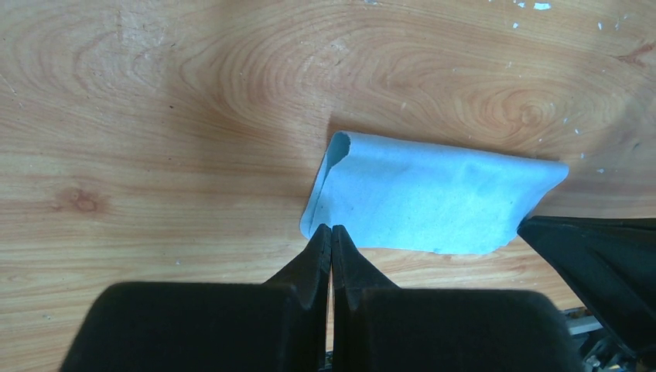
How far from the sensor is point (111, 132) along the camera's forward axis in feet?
0.371

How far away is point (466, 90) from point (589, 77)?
7.3 centimetres

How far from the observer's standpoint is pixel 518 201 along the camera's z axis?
191 mm

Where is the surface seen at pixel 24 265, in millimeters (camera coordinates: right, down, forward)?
(-119, 29, 127)

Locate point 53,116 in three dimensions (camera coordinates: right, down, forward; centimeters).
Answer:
(-9.0, -2.3, 10.6)

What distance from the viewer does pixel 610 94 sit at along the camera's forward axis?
0.177m

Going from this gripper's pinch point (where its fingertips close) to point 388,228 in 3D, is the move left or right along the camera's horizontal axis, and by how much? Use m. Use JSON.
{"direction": "right", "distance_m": 0.029}

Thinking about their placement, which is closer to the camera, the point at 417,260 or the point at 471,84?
the point at 471,84

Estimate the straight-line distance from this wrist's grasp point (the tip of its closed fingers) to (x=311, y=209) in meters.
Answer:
0.014

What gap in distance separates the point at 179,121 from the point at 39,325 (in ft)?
0.366

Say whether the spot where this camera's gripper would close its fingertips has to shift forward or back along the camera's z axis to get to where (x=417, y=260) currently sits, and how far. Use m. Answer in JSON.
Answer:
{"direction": "forward", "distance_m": 0.048}

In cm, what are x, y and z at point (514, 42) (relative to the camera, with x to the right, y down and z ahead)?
(7.8, -6.4, 14.3)

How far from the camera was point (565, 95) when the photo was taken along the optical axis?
168mm

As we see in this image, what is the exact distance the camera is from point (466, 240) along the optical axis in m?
0.199

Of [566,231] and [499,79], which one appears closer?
[499,79]

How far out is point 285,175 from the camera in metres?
0.142

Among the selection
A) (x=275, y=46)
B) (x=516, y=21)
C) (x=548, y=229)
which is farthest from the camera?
(x=548, y=229)

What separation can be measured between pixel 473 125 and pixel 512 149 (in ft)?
0.107

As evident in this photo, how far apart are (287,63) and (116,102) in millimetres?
59

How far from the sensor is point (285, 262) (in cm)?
16.6

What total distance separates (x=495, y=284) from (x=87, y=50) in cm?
25.9

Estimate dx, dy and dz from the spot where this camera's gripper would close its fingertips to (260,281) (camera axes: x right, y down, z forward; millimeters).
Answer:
(-36, 28, 18)

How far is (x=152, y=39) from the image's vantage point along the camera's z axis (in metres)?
0.104

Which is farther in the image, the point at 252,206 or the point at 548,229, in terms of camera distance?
the point at 548,229

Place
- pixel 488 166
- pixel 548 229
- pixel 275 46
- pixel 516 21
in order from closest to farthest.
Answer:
pixel 275 46 < pixel 516 21 < pixel 488 166 < pixel 548 229

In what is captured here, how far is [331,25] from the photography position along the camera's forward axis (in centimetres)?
11.7

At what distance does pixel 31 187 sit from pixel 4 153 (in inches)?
0.52
